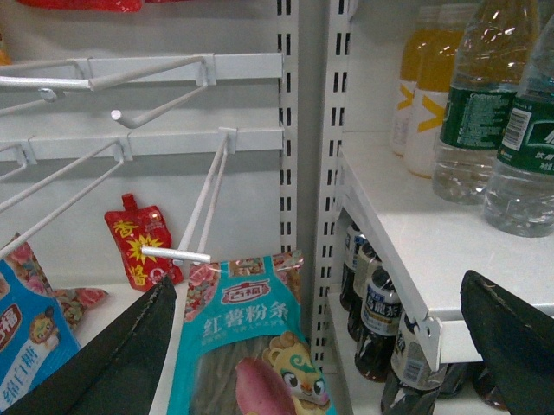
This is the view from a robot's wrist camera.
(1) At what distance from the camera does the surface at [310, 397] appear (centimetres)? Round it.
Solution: Maybe 40 centimetres.
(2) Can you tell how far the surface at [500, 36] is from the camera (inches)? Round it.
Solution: About 12 inches from the camera.
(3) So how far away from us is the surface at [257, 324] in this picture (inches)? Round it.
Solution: It's about 19 inches away.
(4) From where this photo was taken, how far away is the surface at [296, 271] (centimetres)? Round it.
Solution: About 60 centimetres from the camera.
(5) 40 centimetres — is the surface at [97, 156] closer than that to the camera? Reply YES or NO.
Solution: NO.
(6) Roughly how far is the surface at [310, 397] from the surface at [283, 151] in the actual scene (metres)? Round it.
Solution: roughly 0.35 metres
